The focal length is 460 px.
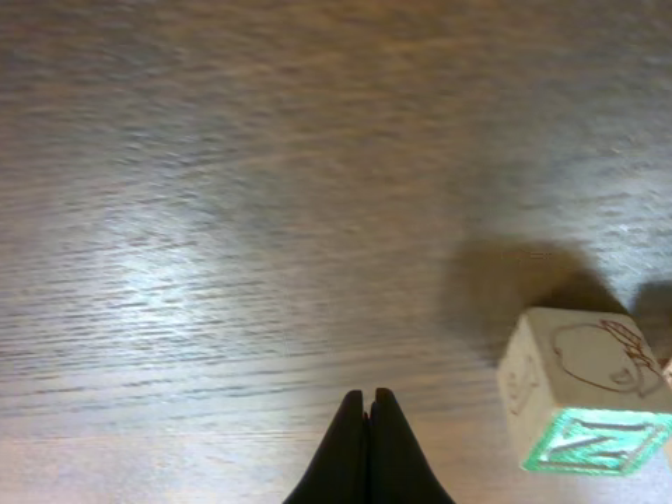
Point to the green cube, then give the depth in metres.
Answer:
[597,408], 0.096 metres

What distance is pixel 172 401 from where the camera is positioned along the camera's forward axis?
0.16 meters

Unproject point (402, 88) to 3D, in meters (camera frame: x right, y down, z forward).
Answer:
(0.013, -0.031, 0.085)

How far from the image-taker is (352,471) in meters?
0.06

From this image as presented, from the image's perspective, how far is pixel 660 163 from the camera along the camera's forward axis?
8.8 cm

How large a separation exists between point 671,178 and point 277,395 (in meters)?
0.12

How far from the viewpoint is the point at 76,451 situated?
185mm

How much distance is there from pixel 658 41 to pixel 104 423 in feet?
0.64

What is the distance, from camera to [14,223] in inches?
4.48

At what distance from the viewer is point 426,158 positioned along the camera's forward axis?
0.09m

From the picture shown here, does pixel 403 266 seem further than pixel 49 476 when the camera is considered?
No

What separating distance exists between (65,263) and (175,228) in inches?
1.33

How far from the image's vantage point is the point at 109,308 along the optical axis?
0.427 feet

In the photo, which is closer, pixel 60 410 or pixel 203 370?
pixel 203 370

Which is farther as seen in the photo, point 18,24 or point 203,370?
point 203,370

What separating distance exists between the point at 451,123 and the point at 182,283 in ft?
0.26

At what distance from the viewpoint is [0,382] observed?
157 mm

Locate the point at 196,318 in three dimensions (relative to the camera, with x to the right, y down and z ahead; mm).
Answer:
(-38, 19, 130)
